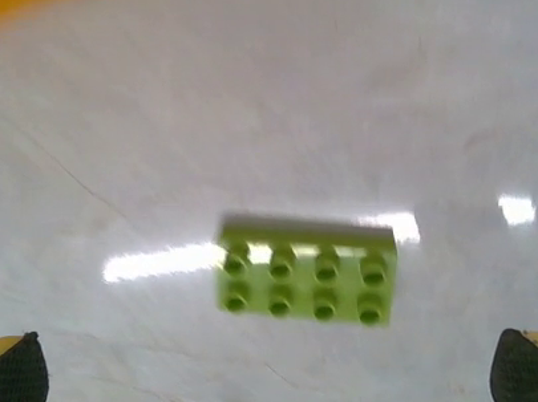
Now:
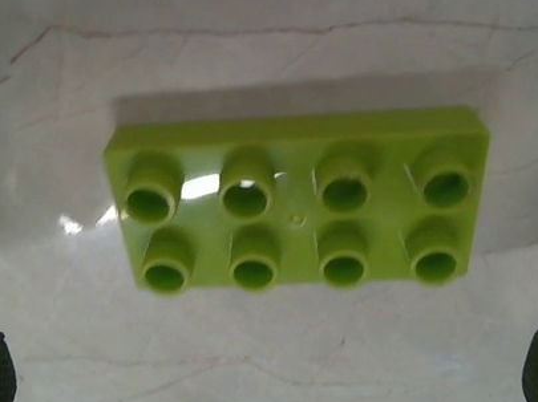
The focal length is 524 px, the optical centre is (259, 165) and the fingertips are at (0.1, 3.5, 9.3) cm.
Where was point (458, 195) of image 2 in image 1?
[380, 281]
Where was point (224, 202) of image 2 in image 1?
[270, 270]
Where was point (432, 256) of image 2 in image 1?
[368, 311]
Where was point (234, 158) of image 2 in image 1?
[276, 250]
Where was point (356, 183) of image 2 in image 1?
[331, 270]
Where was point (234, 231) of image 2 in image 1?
[272, 286]
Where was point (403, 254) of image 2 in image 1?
[354, 309]
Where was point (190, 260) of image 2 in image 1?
[249, 298]
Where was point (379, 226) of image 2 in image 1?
[343, 292]
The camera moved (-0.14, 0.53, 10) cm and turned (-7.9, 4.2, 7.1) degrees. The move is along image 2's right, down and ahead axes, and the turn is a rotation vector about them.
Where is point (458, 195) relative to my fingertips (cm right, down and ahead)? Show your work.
Same point in image 1: (380, 281)
Lens distortion: small
Without the rotation = (380, 281) rotated by (7.9, -4.2, -7.1) degrees = (347, 193)
Disparity in x = 347 − 458 = -111 px
Pixels from centre = 347 − 259 = 88 px
Depth = (focal length × move right − pixels from centre × move ahead) / disparity = (524 × (-0.14) − 88 × 10) / (-111) = (-73.36 − 880) / (-111) = -953.36 / (-111) = 8.6 cm
Right of the camera = (x − centre x) × depth / focal length = (458 − 259) × 8.6 / 524 = 3.3 cm
Down from the camera = (y − centre y) × depth / focal length = (195 − 165) × 8.6 / 524 = 0.5 cm
From the fingertips = (right, down, depth) − fingertips = (3.3, 0.5, 8.6) − (0.1, 3.5, 9.3) = (3.2, -3.0, -0.7) cm
Between the fingers? no
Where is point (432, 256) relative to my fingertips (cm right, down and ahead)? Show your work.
Same point in image 1: (368, 311)
Lens distortion: small
Without the rotation = (368, 311) rotated by (7.9, -4.2, -7.1) degrees = (338, 223)
Disparity in x = 338 − 432 = -94 px
Pixels from centre = 338 − 259 = 79 px
Depth = (focal length × move right − pixels from centre × move ahead) / disparity = (524 × (-0.14) − 79 × 10) / (-94) = (-73.36 − 790) / (-94) = -863.36 / (-94) = 9.2 cm
Right of the camera = (x − centre x) × depth / focal length = (432 − 259) × 9.2 / 524 = 3.0 cm
Down from the camera = (y − centre y) × depth / focal length = (256 − 165) × 9.2 / 524 = 1.6 cm
From the fingertips = (right, down, depth) − fingertips = (3.0, 1.6, 9.2) − (0.1, 3.5, 9.3) = (2.9, -1.9, -0.1) cm
Between the fingers? maybe
